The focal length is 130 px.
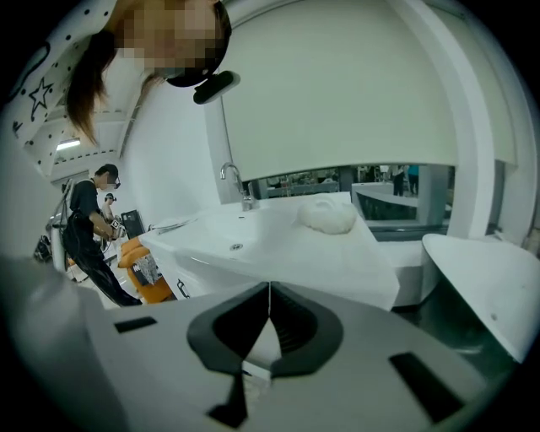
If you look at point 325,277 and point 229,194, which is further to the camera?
point 229,194

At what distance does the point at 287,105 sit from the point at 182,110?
849 millimetres

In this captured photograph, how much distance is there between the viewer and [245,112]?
73.0 centimetres

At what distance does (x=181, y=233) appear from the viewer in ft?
2.06

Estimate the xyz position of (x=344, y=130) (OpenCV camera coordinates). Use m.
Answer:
(0.394, -0.462, 0.547)

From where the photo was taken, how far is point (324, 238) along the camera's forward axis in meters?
0.29

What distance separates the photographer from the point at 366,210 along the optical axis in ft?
3.88

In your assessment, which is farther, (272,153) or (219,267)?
(272,153)

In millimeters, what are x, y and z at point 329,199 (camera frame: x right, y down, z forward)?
(158, -47, 323)

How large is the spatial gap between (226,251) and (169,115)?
54.16 inches

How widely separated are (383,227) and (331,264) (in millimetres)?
1015

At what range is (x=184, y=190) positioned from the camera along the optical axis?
0.99m

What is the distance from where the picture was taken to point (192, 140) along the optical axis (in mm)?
778

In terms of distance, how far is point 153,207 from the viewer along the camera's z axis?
1.52 m

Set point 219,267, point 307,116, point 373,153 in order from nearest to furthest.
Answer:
point 219,267
point 373,153
point 307,116

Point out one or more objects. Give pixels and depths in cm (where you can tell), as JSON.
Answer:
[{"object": "faucet", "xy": [247, 203], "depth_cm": 66.7}, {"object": "person", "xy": [91, 228]}]

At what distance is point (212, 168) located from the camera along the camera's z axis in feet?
2.56

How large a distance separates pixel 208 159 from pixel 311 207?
2.516 ft
